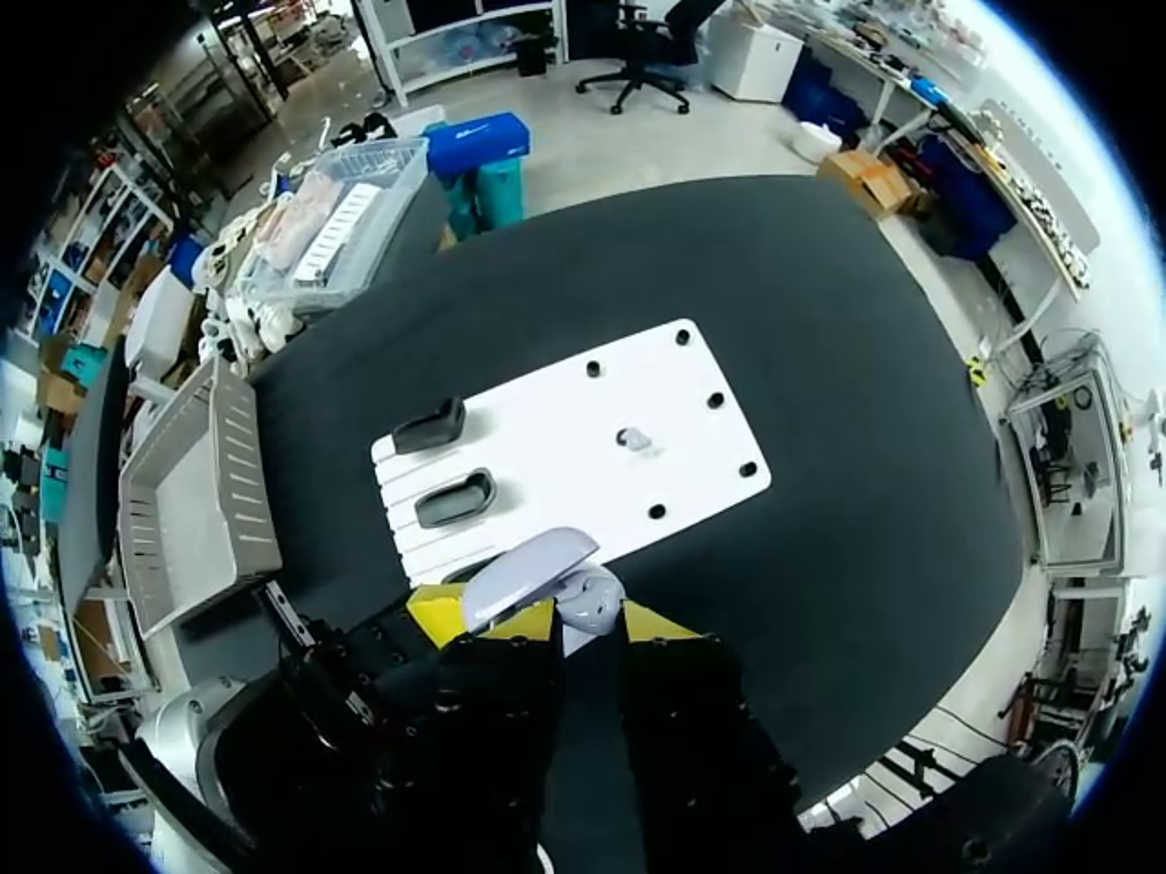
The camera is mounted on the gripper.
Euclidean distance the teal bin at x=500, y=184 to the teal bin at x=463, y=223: 23.6 centimetres
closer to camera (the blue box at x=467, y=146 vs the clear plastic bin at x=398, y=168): the clear plastic bin
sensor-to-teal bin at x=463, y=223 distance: 114.6 centimetres
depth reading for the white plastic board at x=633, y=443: 26.2 centimetres
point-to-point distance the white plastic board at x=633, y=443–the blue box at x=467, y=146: 117.2 centimetres
